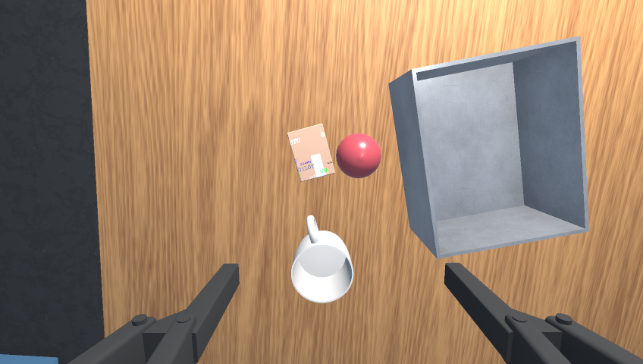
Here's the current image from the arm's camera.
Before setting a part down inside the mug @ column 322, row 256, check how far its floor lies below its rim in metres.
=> 0.059 meters
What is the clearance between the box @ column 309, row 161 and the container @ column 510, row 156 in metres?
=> 0.090 meters
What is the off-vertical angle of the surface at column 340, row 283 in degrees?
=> 2°
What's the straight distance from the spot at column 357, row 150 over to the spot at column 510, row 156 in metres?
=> 0.219 meters
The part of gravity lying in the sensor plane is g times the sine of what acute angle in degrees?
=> 10°
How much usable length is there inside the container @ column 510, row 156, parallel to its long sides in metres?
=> 0.192 meters
